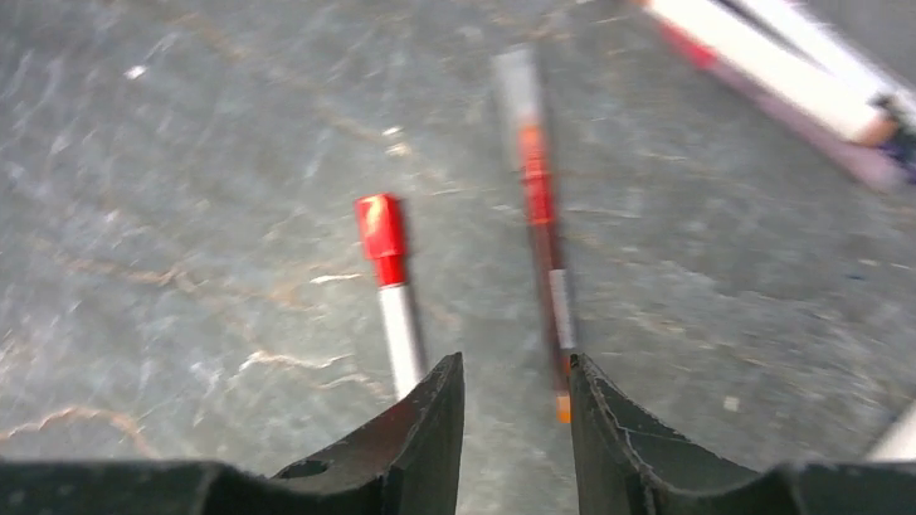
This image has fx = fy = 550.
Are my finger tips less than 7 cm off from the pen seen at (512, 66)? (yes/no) no
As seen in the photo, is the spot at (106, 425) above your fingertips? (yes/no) no
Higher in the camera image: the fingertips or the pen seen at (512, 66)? the pen seen at (512, 66)
